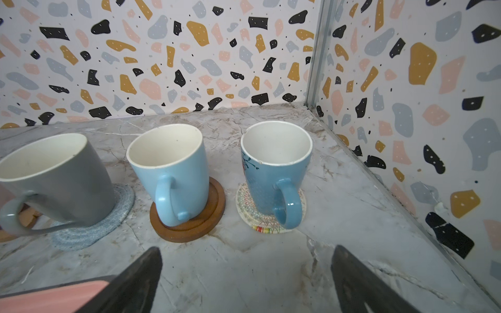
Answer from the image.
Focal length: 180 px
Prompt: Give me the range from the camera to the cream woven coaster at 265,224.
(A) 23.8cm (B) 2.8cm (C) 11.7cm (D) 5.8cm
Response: (A) 23.8cm

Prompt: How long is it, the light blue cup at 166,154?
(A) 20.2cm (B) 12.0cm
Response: (B) 12.0cm

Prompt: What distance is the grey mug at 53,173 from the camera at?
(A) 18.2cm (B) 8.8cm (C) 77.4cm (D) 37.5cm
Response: (A) 18.2cm

